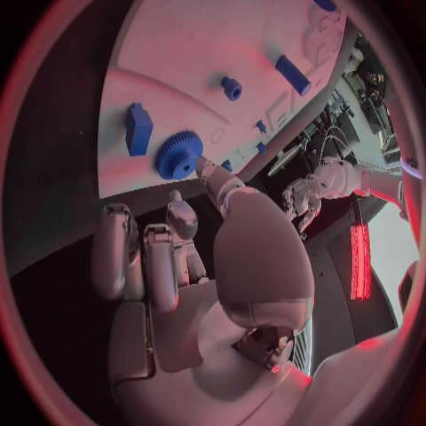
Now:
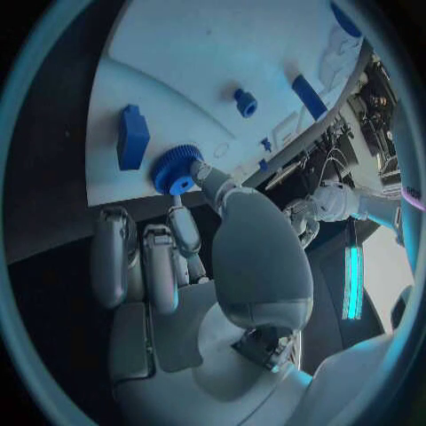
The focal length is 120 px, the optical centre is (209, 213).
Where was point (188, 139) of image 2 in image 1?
[186, 127]
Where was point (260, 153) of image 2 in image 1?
[256, 136]
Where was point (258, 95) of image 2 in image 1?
[243, 79]
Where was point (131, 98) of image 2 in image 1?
[135, 98]
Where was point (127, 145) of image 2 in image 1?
[136, 132]
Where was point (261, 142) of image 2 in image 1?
[256, 125]
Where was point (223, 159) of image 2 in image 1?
[220, 144]
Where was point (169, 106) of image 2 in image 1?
[167, 101]
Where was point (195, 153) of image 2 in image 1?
[194, 139]
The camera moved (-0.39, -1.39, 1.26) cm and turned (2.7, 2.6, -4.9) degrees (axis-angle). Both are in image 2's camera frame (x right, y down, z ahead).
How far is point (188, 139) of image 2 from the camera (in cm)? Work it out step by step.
Match in image 1: (186, 127)
Lens distortion: too large to triangulate
Depth ≈ 10.3 cm
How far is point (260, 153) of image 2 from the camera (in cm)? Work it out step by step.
Match in image 1: (256, 136)
Lens distortion: too large to triangulate
Depth ≈ 23.8 cm
